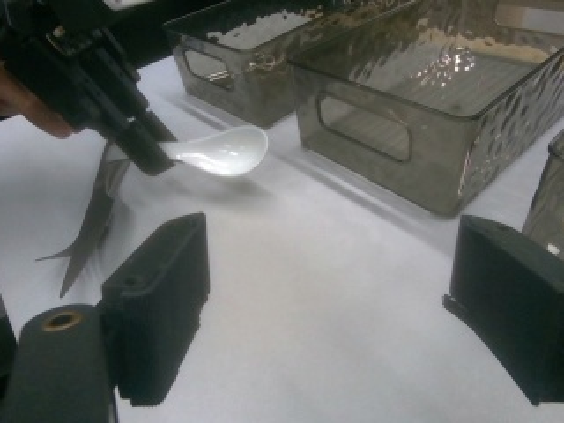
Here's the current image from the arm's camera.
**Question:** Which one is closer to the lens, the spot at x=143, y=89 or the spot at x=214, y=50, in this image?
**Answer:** spot at x=214, y=50

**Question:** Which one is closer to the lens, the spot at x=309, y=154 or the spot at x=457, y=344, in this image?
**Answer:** spot at x=457, y=344

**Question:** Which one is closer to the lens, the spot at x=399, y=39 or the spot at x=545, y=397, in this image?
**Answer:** spot at x=545, y=397

